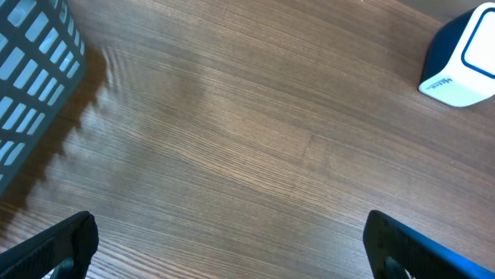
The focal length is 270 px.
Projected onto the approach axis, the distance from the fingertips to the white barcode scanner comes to 0.301 metres.
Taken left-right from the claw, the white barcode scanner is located 0.319 metres right.
